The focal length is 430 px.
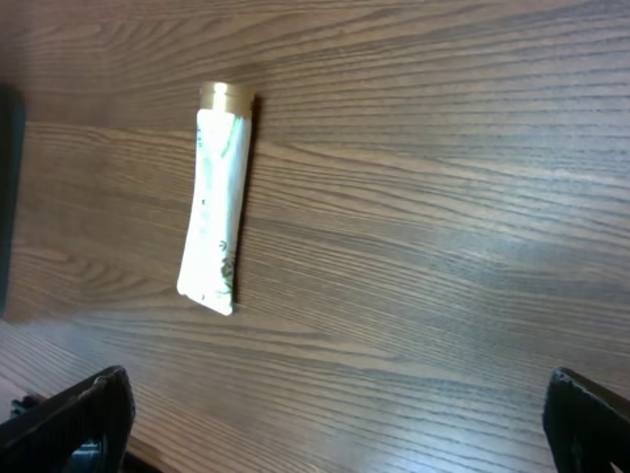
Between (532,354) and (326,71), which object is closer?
(532,354)

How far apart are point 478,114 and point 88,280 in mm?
478

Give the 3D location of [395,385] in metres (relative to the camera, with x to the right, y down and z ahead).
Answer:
(0.067, 0.123, 0.350)

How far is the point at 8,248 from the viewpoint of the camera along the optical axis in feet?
2.006

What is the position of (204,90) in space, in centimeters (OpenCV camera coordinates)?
(-10.0, -13.3, 39.1)

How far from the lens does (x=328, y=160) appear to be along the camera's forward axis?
37.8 centimetres

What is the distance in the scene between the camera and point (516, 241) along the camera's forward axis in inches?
12.05

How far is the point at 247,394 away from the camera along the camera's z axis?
0.421 meters

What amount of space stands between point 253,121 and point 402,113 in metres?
0.148

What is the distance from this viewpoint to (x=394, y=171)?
35.0 cm

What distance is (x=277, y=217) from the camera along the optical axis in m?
0.404

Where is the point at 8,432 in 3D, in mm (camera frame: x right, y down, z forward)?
(-46, 30, 67)

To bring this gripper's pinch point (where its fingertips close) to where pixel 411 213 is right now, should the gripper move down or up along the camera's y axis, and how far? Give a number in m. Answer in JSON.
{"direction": "up", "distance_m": 0.053}

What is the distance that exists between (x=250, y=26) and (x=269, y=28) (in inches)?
0.94

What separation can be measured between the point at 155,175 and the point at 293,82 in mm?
192

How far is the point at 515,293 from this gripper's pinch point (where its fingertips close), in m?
0.256

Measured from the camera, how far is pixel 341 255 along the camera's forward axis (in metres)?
0.373

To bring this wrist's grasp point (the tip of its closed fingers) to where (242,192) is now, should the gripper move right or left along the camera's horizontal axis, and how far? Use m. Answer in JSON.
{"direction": "left", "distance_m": 0.073}

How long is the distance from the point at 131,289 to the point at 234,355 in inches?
6.18

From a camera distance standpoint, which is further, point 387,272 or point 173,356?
point 173,356

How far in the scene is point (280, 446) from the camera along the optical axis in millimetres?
403

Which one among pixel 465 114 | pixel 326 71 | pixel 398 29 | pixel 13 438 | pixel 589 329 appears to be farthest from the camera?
pixel 326 71

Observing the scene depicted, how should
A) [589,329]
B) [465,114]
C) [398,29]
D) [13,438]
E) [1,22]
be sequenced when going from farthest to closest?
[1,22] → [398,29] → [465,114] → [589,329] → [13,438]

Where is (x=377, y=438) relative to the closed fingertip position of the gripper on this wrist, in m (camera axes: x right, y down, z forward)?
(0.049, 0.136, 0.263)

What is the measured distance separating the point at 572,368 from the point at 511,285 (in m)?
0.070

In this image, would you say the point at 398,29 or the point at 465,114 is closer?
the point at 465,114

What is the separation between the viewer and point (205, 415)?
44.7 centimetres
